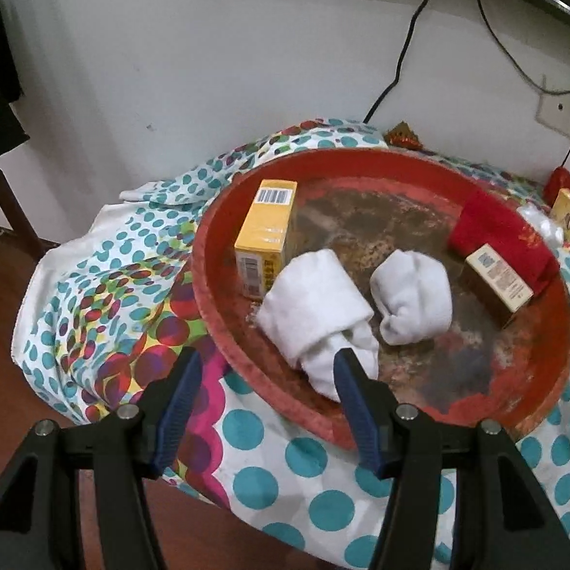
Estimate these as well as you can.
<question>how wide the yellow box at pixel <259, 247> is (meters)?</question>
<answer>0.031 m.</answer>
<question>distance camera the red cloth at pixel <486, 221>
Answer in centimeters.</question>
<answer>21.4 cm.</answer>
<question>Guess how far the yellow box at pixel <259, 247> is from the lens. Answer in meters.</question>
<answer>0.182 m.</answer>
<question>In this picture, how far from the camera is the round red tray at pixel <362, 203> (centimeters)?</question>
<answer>30.0 cm.</answer>
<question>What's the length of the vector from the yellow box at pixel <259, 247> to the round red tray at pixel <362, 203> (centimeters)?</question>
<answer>16.9 cm.</answer>
